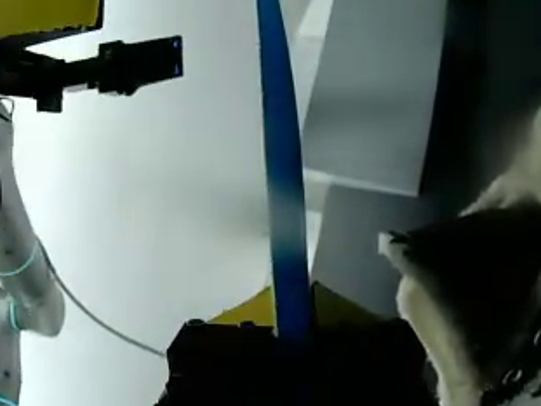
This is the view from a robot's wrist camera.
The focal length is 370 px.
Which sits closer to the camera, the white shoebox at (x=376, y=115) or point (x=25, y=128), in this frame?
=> the white shoebox at (x=376, y=115)
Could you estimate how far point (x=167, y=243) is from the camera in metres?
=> about 1.52 meters
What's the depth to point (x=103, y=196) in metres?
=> about 1.48 meters
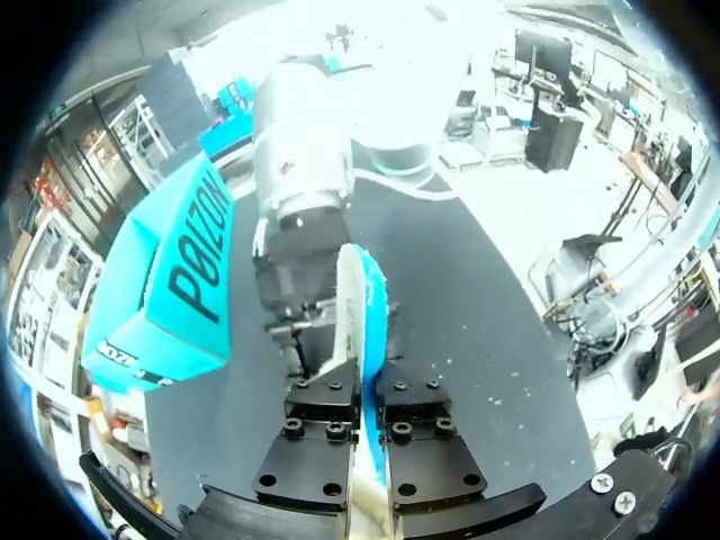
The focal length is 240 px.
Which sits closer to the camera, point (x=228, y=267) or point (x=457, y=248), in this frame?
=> point (x=457, y=248)
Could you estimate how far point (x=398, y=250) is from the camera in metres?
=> about 0.33 meters
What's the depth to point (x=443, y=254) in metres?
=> about 0.32 meters
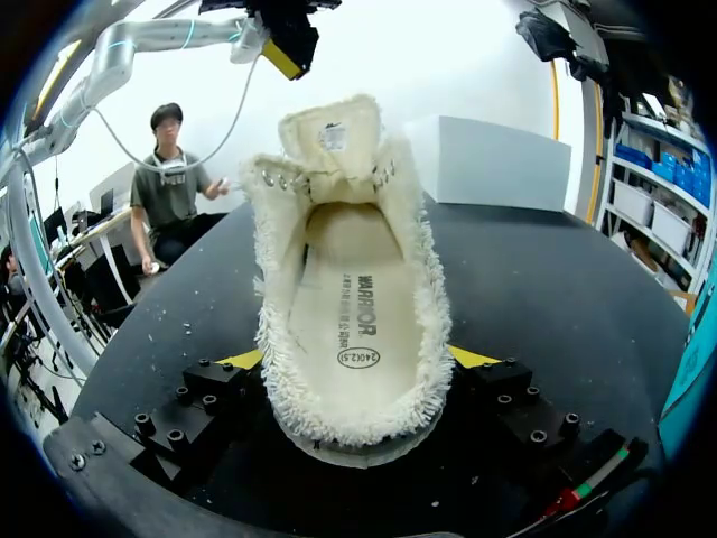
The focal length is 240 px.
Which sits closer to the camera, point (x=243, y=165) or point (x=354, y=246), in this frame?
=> point (x=243, y=165)
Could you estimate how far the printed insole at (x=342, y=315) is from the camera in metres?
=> about 0.12 meters
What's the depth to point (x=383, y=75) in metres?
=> about 1.06 meters
